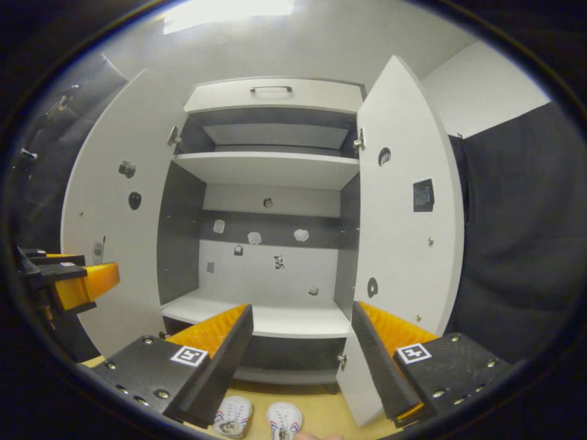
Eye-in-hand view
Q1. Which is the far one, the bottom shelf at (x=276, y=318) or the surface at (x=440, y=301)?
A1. Of the two, the bottom shelf at (x=276, y=318) and the surface at (x=440, y=301), the farther is the bottom shelf at (x=276, y=318).

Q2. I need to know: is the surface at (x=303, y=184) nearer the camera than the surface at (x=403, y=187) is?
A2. No

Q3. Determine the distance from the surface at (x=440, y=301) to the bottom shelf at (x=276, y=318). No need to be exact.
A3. The distance of the surface at (x=440, y=301) from the bottom shelf at (x=276, y=318) is about 428 mm.

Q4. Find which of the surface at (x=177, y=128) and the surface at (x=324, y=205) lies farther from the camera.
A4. Of the surface at (x=177, y=128) and the surface at (x=324, y=205), the one with the larger depth is the surface at (x=324, y=205).

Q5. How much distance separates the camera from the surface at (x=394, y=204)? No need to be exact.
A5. The surface at (x=394, y=204) lies at roughly 273 mm from the camera.

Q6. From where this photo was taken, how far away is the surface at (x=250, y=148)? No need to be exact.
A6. The distance between the lens and the surface at (x=250, y=148) is 701 mm.

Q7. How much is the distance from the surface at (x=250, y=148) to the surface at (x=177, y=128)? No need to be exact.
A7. The direct distance between the surface at (x=250, y=148) and the surface at (x=177, y=128) works out to 336 mm.

